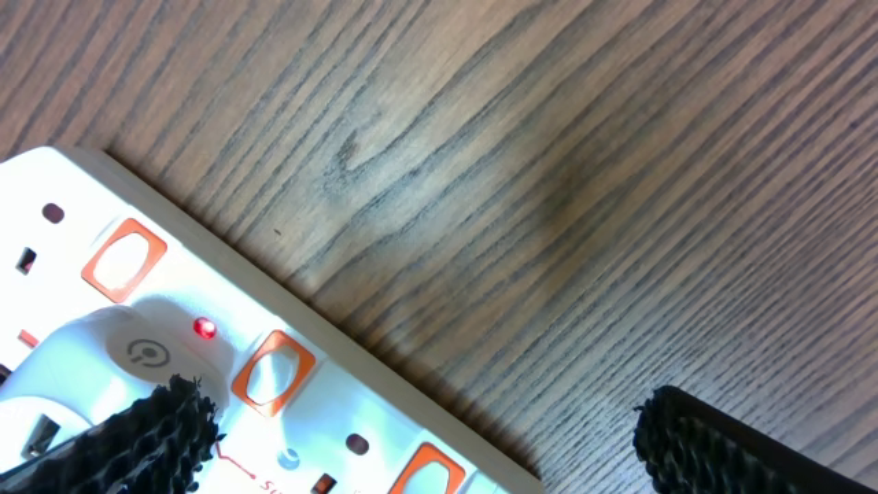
fingertips to the orange-rimmed switch at (276, 371):
54mm
gripper advance to level with the small red light at (206, 328):
31mm
the small red light at (206, 328) side relative to gripper (left/right):
left
